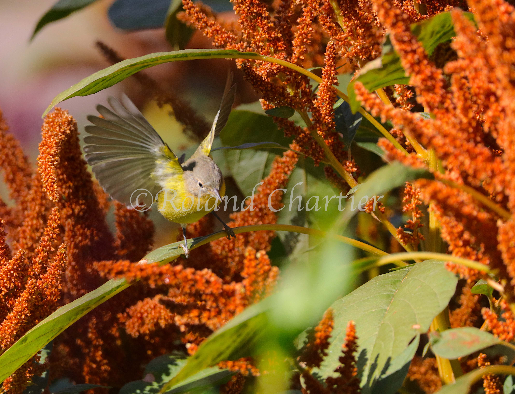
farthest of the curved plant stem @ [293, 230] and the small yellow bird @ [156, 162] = the small yellow bird
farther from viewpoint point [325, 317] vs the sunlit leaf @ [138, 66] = the sunlit leaf @ [138, 66]
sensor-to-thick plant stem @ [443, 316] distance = 315 mm
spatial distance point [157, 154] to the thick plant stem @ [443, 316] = 186 mm
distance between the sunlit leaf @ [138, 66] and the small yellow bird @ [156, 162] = 95 mm
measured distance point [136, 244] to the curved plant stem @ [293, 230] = 125 mm
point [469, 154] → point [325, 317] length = 85 mm
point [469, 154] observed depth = 243 mm
